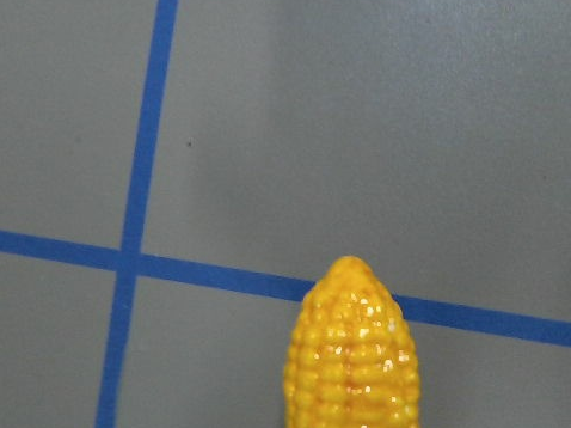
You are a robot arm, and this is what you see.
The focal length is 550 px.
- depth reading for the surface at [214, 267]: 25.2 centimeters
- the surface at [461, 402] depth estimate: 23.3 centimeters
- camera range to the surface at [240, 245]: 25.0 centimeters
- the surface at [146, 95] depth: 25.8 centimeters
- distance camera to the surface at [121, 115]: 26.0 centimeters
